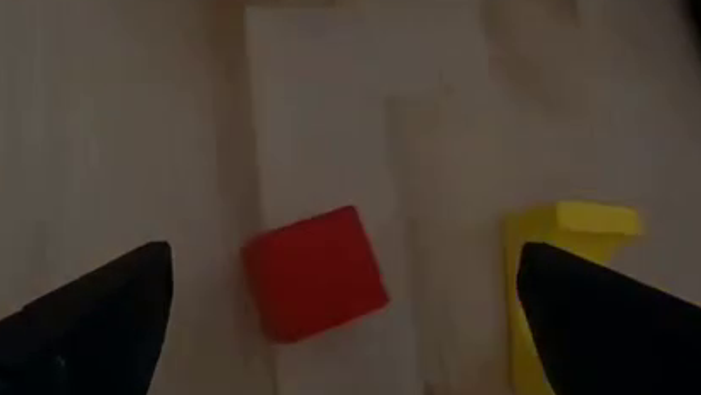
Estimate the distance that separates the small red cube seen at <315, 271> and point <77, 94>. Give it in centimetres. Close to 9.6cm.
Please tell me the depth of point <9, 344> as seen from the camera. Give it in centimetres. It's about 6.2cm away.
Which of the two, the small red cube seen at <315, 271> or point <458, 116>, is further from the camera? Point <458, 116>, it's more distant.
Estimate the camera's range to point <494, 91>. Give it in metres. Estimated at 0.214m.
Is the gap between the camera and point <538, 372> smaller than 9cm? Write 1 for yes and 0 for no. 0
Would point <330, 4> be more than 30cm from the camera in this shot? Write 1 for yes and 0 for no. 0
